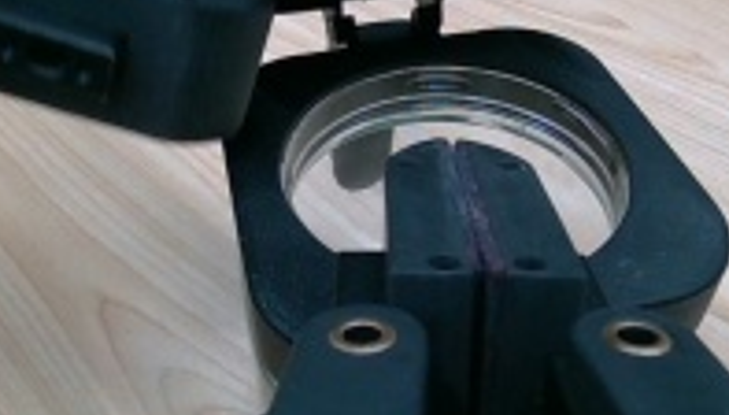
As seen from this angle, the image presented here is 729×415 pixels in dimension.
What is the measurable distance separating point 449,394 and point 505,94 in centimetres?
7.8

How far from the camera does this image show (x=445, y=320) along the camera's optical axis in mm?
80

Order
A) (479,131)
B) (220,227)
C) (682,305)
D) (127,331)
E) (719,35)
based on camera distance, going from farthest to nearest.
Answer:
1. (719,35)
2. (220,227)
3. (127,331)
4. (479,131)
5. (682,305)

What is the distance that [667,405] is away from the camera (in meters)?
0.063

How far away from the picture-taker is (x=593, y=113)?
0.433 feet

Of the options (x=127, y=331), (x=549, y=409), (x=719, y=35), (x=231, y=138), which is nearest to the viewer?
(x=549, y=409)

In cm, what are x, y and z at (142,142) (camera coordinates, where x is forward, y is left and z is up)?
(26.6, 7.3, 2.1)

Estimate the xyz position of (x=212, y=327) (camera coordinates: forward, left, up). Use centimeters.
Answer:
(21.0, 3.9, -3.1)

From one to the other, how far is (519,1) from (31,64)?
25.6 cm

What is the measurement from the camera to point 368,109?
146mm

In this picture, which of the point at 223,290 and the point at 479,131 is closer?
the point at 479,131

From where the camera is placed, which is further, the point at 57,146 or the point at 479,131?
the point at 57,146

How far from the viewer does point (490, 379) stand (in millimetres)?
80

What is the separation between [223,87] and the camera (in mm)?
116

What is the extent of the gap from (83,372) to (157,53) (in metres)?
0.117

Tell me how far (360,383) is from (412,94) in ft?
0.297

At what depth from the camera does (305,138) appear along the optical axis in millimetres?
133

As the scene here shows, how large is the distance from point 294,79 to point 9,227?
136 millimetres

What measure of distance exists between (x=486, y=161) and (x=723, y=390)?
0.143 ft

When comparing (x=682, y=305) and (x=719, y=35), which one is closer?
(x=682, y=305)

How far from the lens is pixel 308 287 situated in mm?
94

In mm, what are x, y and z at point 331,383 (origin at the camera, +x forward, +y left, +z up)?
(66, 3, -14)

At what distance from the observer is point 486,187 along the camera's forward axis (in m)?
0.095
